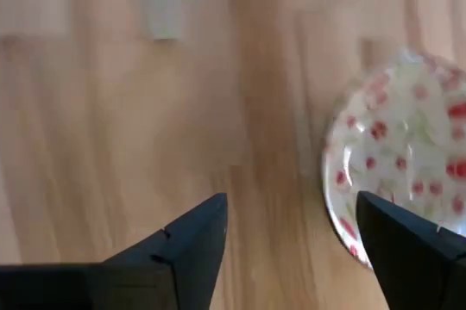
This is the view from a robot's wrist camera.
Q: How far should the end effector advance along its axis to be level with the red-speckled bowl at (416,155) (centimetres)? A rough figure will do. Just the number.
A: 8
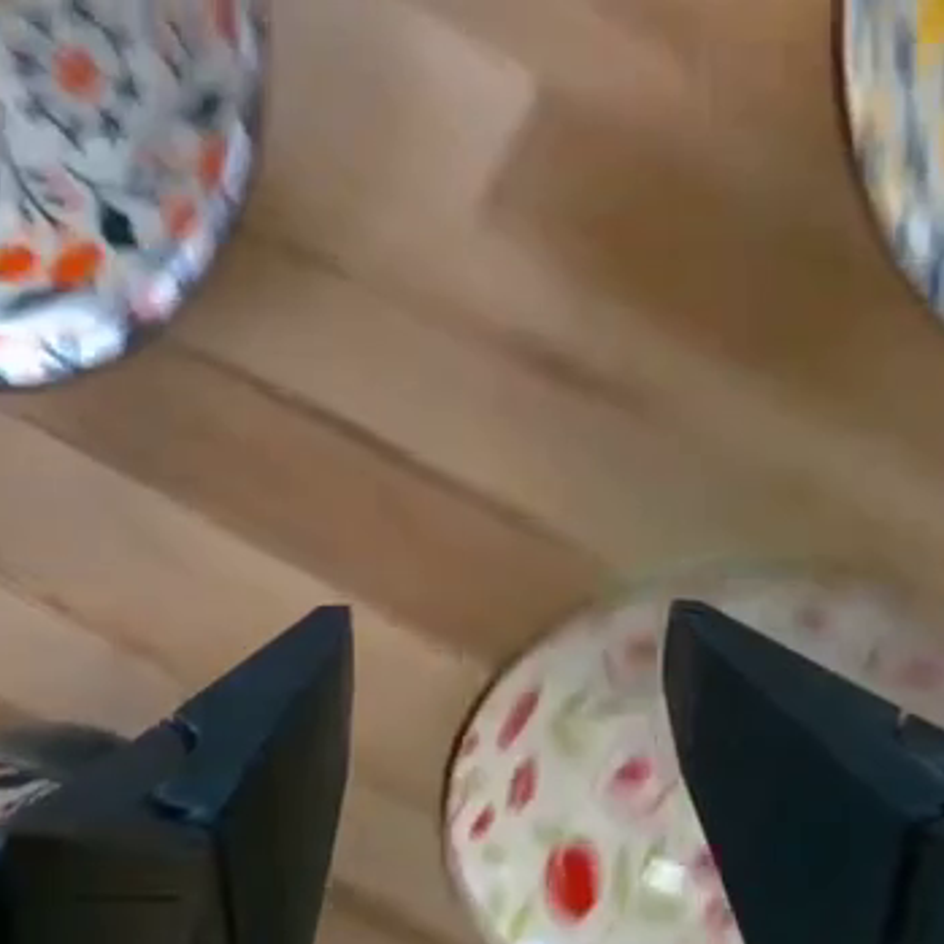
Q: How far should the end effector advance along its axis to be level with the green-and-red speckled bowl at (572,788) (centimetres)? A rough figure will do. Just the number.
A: 10
